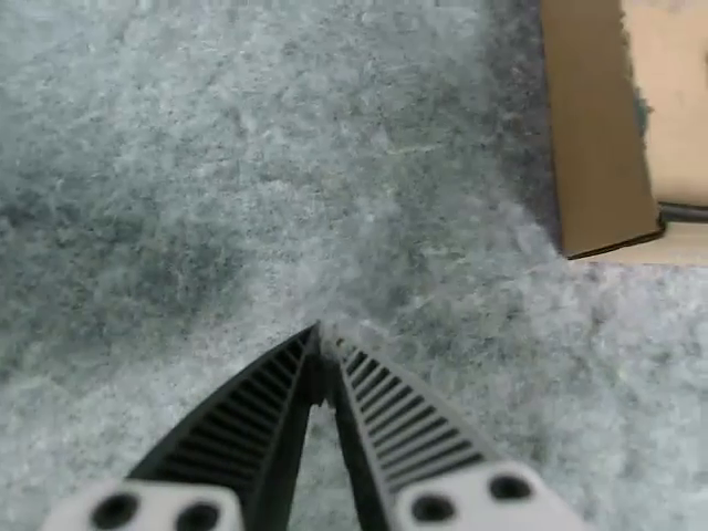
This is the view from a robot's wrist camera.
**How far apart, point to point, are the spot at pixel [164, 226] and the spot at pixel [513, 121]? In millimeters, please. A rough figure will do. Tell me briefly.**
Roughly 147 mm in a straight line.

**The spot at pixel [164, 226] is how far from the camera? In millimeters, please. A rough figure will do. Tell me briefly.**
Estimated at 174 mm.

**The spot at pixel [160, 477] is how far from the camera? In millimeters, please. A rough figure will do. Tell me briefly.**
Estimated at 80 mm.

